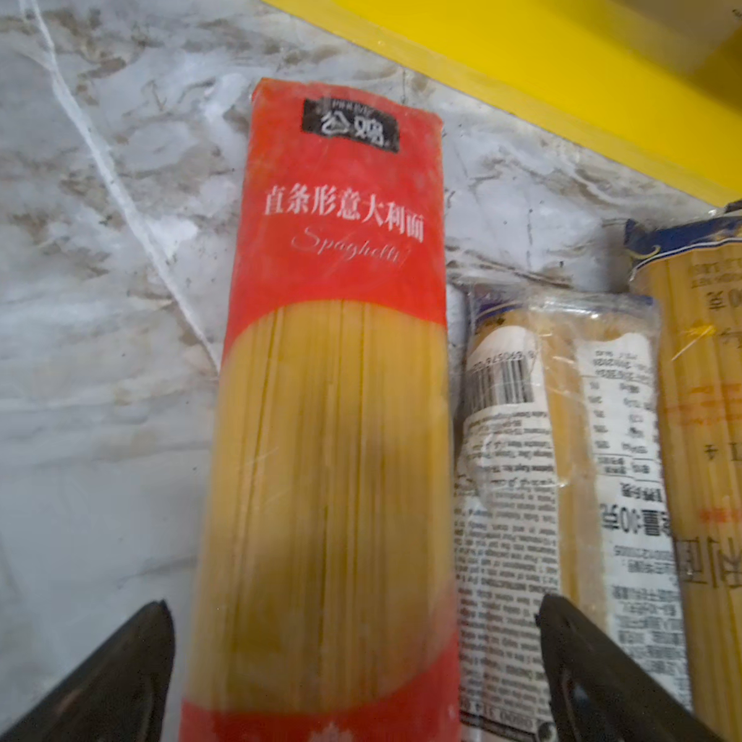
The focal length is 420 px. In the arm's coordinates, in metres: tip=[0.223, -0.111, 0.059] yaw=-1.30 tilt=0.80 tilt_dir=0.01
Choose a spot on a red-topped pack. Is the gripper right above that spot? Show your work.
Red-topped pack: at (341, 214)
Spot straight below the gripper: (334, 611)
Error right in the image ≈ 0.001 m
Error up in the image ≈ 0.122 m
Image right, in the arm's axes = (cos(yaw), sin(yaw)) = (cos(-1.30), sin(-1.30)) = (0.267, -0.964)
Image up, in the arm's axes = (-sin(yaw), cos(yaw)) = (0.964, 0.267)
Move = error right × image right + error up × image up = 0.001 × (0.267, -0.964) + 0.122 × (0.964, 0.267) = (0.118, 0.032) m
Target = tip + move = (0.223, -0.111) + (0.118, 0.032) = (0.341, -0.079) m
Length of the move = √(0.118² + 0.032²) = 0.122 m
Lined up (within 0.02 m)? 0.122 ≥ 0.02, so no
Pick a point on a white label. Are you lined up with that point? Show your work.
White label: at (646, 629)
Spot straight below the gripper: (334, 611)
Error right in the image ≈ 0.097 m
Error up in the image ≈ -0.008 m
Image right, in the arm's axes = (cos(yaw), sin(yaw)) = (cos(-1.30), sin(-1.30)) = (0.267, -0.964)
Image up, in the arm's axes = (-sin(yaw), cos(yaw)) = (0.964, 0.267)
Move = error right × image right + error up × image up = 0.097 × (0.267, -0.964) + (-0.008) × (0.964, 0.267) = (0.018, -0.096) m
Target = tip + move = (0.223, -0.111) + (0.018, -0.096) = (0.241, -0.207) m
Length of the move = √(0.018² + (-0.096)²) = 0.098 m
Lined up (within 0.02 m)? 0.098 ≥ 0.02, so no
